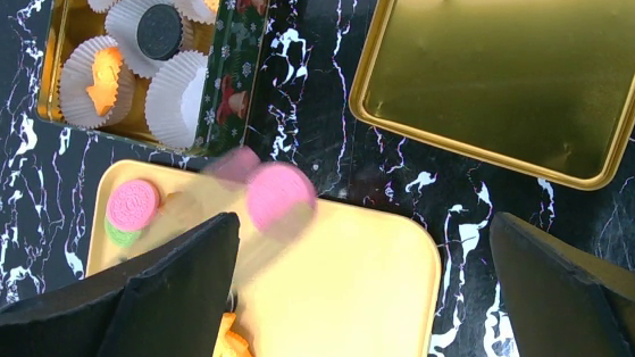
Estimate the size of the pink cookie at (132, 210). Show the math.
Actual size ≈ 4.4 cm
Opposite edges: (132, 180), (132, 231)
Apparent size = 231 - 180 = 51 px
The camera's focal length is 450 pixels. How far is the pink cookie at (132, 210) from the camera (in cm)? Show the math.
Distance = focal length · actual size / apparent size = 450 · 4.4 / 51 = 38.8 cm
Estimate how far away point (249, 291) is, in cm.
34.7
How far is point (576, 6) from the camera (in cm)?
27.5
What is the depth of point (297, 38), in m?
0.342
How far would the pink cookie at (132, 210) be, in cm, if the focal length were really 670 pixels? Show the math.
Distance = focal length · actual size / apparent size = 670 · 4.4 / 51 = 57.8 cm
